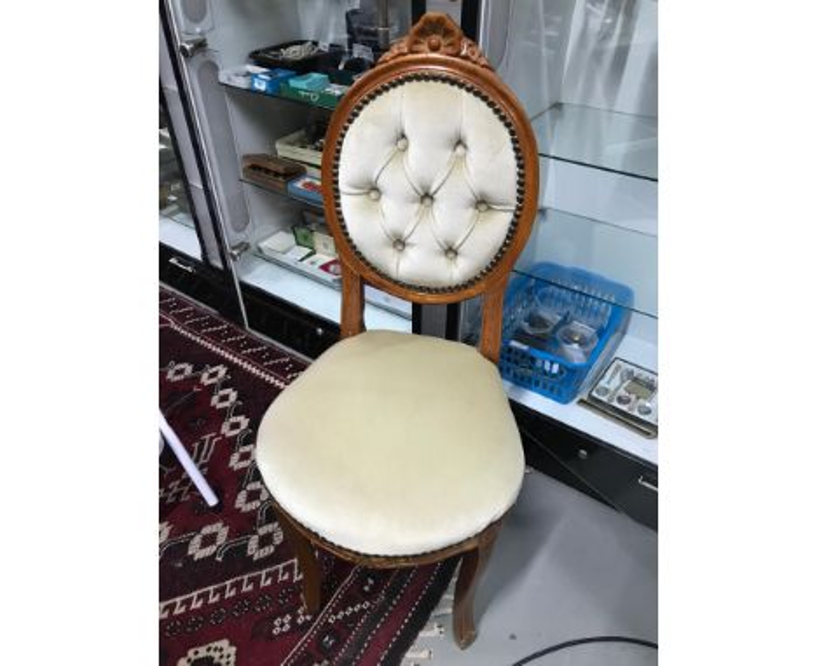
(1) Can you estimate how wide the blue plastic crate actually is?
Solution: 0.26 meters
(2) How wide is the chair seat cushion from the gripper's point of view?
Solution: 0.40 meters
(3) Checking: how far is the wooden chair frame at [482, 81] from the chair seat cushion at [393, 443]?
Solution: 0.57 meters
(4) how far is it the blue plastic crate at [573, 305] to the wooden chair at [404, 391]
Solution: 0.60 meters
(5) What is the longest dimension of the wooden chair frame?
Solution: 0.98 meters
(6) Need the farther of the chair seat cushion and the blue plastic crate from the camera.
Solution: The blue plastic crate
